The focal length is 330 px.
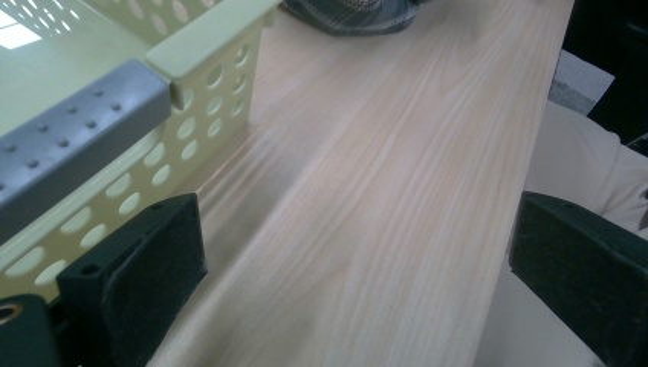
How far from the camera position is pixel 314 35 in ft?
0.72

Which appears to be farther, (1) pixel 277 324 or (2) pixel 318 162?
(2) pixel 318 162

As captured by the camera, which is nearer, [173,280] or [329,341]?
[173,280]

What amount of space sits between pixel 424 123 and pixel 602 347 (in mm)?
158

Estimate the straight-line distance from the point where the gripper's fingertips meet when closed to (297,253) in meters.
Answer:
0.05

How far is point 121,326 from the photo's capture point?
0.197 feet

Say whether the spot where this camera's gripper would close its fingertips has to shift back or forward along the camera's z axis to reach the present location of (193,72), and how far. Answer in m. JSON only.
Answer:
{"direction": "back", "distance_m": 0.034}

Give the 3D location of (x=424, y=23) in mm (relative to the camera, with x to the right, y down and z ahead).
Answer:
(78, -126, 259)

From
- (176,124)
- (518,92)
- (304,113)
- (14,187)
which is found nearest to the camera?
(14,187)

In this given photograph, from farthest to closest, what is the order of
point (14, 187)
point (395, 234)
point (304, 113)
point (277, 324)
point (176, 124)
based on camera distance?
point (304, 113) → point (395, 234) → point (277, 324) → point (176, 124) → point (14, 187)

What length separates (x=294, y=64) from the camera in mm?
204

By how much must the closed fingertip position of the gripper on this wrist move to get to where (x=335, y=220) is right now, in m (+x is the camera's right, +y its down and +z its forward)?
(-0.004, 0.011, 0.049)

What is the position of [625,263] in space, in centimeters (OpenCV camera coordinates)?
(5.7, 1.5, 6.3)

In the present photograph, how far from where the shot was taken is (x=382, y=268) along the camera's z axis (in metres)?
0.16

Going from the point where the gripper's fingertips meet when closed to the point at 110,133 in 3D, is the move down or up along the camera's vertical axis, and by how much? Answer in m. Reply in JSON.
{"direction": "up", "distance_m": 0.018}

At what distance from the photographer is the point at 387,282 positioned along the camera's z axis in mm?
154

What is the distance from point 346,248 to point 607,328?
4.00 inches

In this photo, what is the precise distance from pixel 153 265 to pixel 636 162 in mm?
434

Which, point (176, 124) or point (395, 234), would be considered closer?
point (176, 124)

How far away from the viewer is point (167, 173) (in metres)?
0.13

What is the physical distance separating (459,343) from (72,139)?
0.527ft

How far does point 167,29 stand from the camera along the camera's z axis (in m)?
0.16

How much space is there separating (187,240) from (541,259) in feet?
0.29

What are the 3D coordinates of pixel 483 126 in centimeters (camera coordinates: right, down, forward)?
(10.7, -3.9, 22.1)

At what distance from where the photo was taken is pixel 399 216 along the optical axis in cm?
17.2

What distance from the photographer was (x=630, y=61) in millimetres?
409

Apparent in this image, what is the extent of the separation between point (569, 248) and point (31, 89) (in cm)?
21.4
